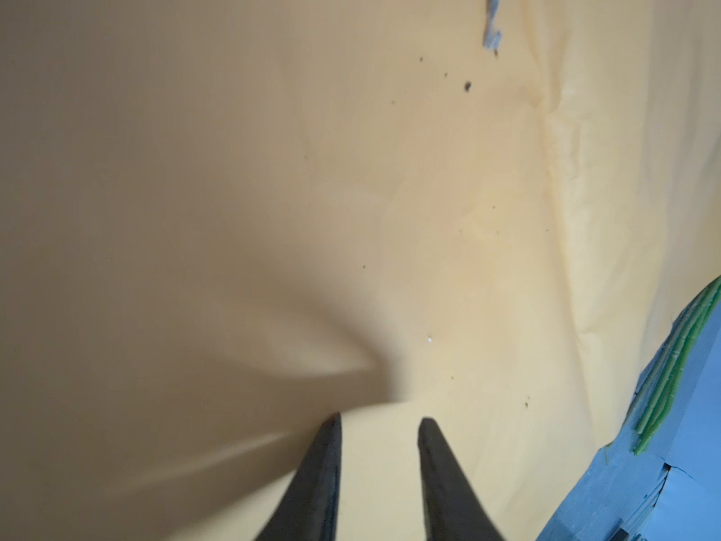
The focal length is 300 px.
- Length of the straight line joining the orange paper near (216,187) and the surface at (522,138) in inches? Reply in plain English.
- Around 4.0 in.
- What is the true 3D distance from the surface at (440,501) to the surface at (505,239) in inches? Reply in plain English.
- It comes to 3.4 in.
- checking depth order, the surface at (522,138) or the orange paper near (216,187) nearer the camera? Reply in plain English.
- Pretty sure it's the orange paper near (216,187).
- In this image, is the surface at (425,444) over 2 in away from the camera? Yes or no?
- yes
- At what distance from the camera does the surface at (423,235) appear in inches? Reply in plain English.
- 3.8 in from the camera.
